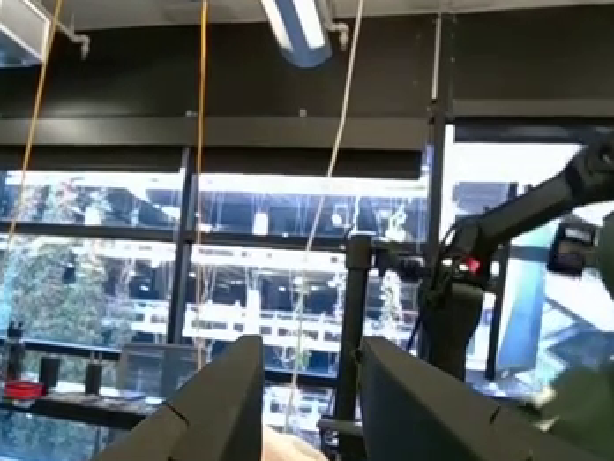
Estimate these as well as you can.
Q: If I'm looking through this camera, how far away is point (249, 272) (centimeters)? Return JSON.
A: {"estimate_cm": 367.0}
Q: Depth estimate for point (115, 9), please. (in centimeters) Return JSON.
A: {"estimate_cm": 371.5}
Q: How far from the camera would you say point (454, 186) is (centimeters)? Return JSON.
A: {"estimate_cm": 345.1}
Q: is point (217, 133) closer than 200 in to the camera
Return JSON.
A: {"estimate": true}
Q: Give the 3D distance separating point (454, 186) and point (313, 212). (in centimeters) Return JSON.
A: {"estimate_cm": 84.9}
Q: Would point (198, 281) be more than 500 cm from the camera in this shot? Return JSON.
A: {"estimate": false}
